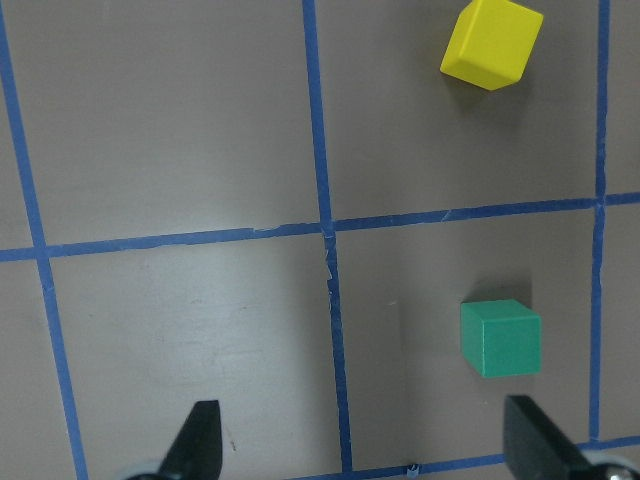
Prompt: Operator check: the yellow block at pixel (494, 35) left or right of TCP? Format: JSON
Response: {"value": "right"}

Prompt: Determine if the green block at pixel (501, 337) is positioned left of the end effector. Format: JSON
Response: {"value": false}

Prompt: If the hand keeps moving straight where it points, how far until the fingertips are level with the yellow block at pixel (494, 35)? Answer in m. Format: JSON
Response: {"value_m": 0.193}

